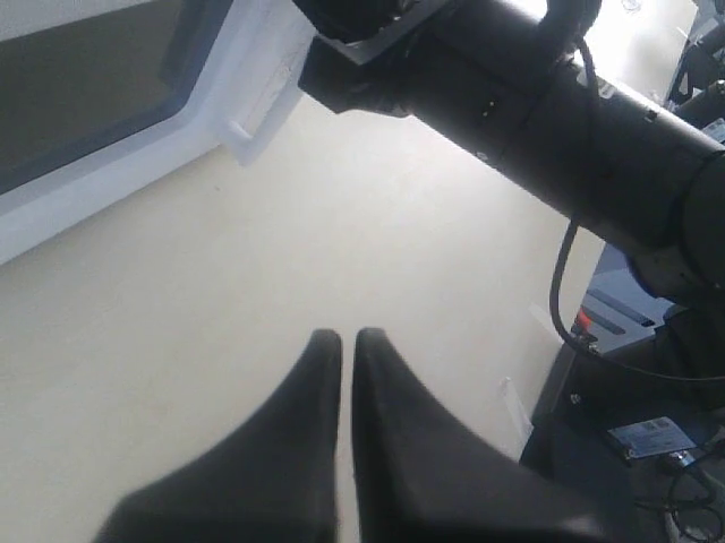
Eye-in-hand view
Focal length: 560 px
Prompt: So how far away from us is the spot at (202, 319) in this picture?
Response: ~15.9 inches

Prompt: Who's farther from the camera here, the spot at (543, 253) or the spot at (229, 322)?
Response: the spot at (543, 253)

Prompt: Pick the nearer of the spot at (638, 433) and the spot at (392, 482).
Response: the spot at (392, 482)

Prompt: Estimate how far from the lens the spot at (505, 410) is.
Response: ~19.8 inches

